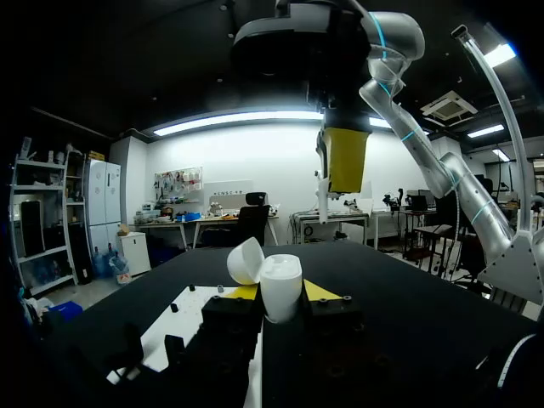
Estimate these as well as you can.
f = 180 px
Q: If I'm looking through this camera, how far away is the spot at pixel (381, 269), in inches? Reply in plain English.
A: The estimated depth of the spot at pixel (381, 269) from the camera is 15 in.
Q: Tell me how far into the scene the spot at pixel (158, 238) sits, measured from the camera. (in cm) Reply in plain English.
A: The distance from the camera to the spot at pixel (158, 238) is 274 cm.
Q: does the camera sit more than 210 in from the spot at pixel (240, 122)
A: no
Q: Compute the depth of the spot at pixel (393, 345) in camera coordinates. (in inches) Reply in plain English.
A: In this image, the depth of the spot at pixel (393, 345) is roughly 5 in.
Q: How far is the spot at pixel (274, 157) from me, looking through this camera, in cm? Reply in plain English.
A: The spot at pixel (274, 157) is at a depth of 311 cm.
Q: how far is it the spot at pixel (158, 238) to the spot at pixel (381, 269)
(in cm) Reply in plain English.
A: A string stretched from the spot at pixel (158, 238) to the spot at pixel (381, 269) would measure 353 cm.
